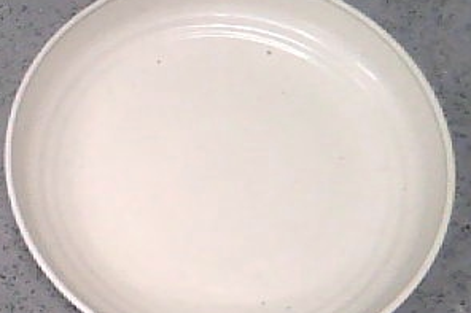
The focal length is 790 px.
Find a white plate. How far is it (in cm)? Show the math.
Pixel: (228, 158)
Opposite edges: (7, 167), (452, 167)
Span in pixels = 452 - 7 = 445 px
Real span: about 19.2 cm
Depth = focal length * real span / span in pixels = 790 * 19.2 / 445 = 34.1 cm
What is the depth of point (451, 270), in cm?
35.6
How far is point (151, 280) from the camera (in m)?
0.34
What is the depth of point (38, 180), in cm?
35.2
